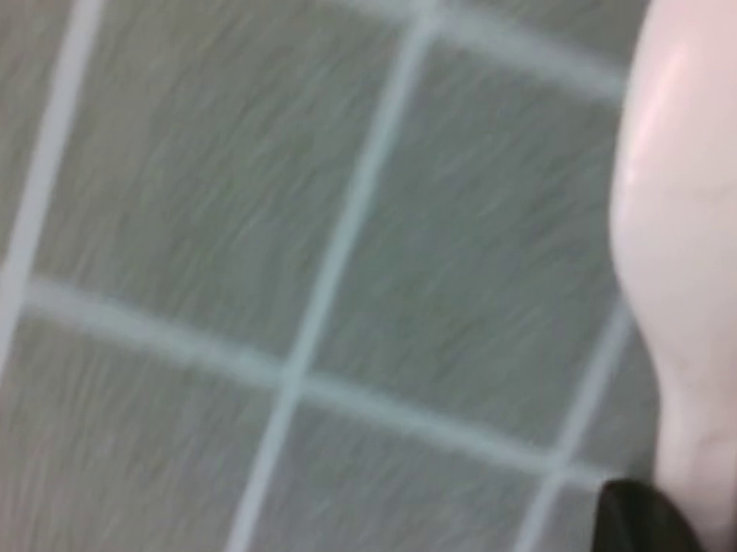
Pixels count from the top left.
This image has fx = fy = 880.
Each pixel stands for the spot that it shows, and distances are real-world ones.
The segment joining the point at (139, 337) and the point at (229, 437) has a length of 0.019 meters.
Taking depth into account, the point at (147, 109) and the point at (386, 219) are 0.034 meters apart.
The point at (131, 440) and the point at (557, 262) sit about 0.064 meters from each other.
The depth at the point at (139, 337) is 0.121 meters.
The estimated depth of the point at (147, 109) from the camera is 0.115 meters.
